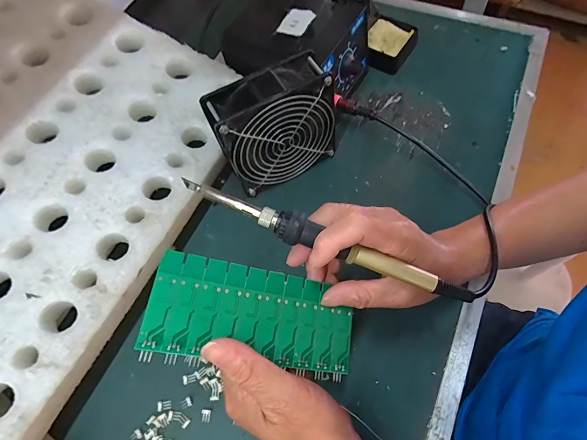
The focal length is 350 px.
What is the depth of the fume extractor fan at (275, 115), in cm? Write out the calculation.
Edge pixels: (214, 134), (333, 79)
Actual span: about 13.6 cm
Span in the image = sqrt((333 - 214)^2 + (134 - 79)^2) = 131 px
Distance from the camera = focal length * actual span / span in the image = 350 * 13.6 / 131 = 36.3 cm
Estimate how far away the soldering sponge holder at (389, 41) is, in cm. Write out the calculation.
Edge pixels: (398, 21), (379, 70)
Actual span: about 7.3 cm
Span in the image = sqrt((398 - 379)^2 + (70 - 21)^2) = 53 px
Distance from the camera = focal length * actual span / span in the image = 350 * 7.3 / 53 = 48.2 cm
